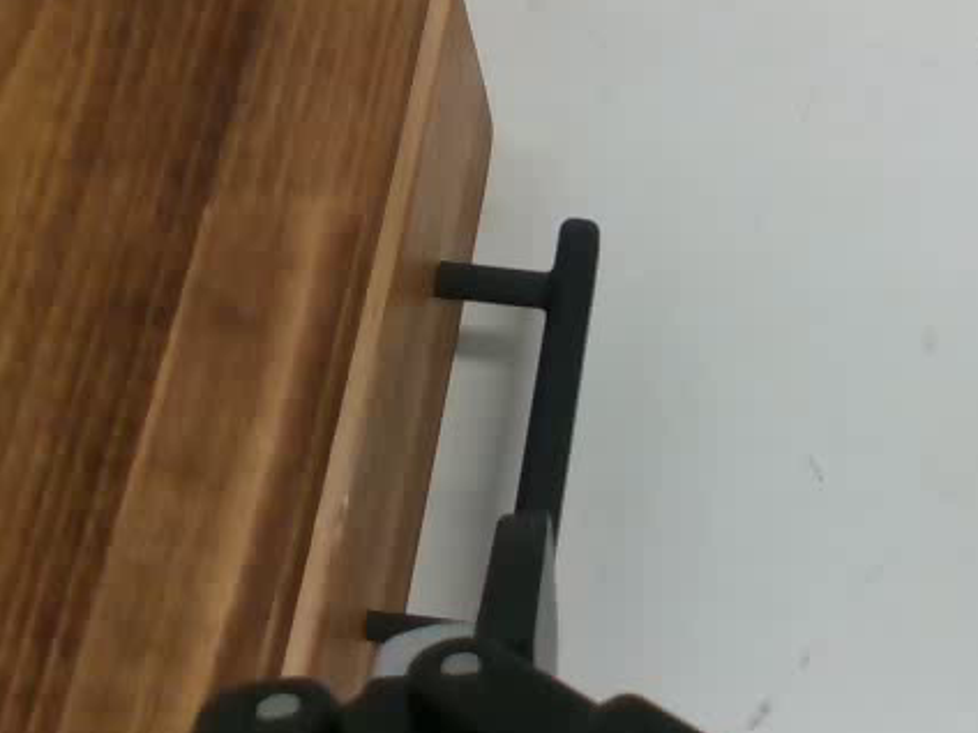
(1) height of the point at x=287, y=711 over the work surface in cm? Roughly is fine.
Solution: It's 35 centimeters up.
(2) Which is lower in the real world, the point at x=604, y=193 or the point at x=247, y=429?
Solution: The point at x=604, y=193 is lower.
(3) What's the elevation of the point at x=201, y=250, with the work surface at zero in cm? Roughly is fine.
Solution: Its height is 13 centimeters.
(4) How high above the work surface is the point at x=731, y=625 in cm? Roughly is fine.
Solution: Its height is 0 centimeters.
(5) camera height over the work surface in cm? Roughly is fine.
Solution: It's 48 centimeters up.
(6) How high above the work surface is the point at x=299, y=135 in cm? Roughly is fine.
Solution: It's 13 centimeters up.
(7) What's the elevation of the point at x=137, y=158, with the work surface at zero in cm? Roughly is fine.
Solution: Its height is 13 centimeters.
